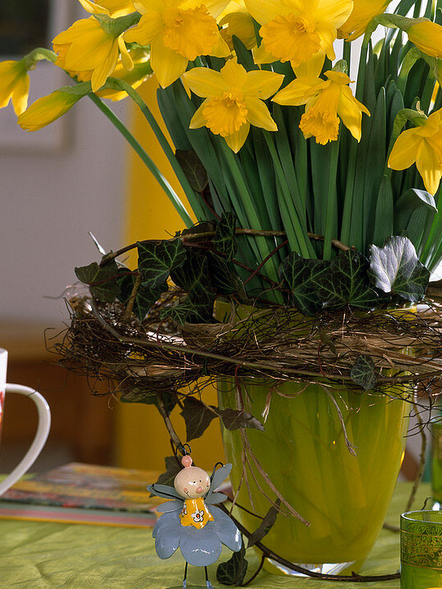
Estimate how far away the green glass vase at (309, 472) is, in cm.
144.5
